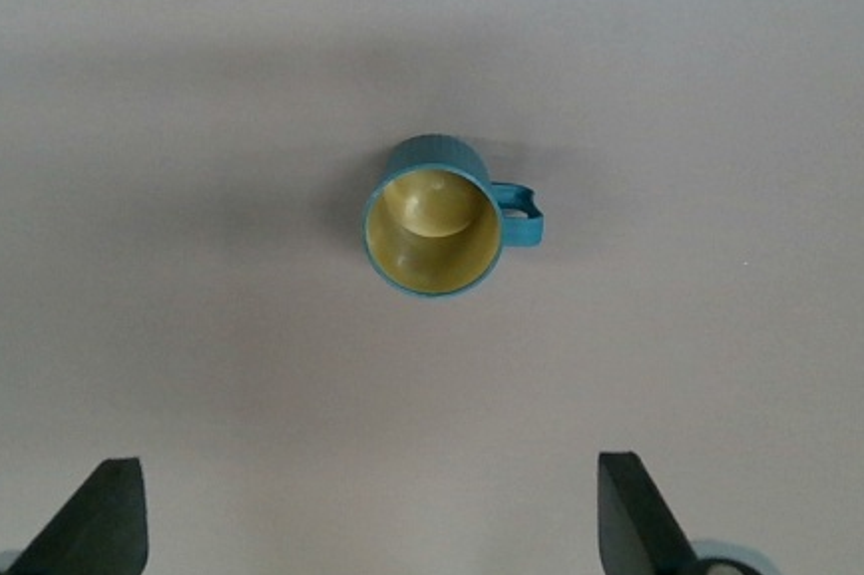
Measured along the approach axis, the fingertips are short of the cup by 0.375 m.
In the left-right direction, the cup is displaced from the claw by 0.025 m to the right.
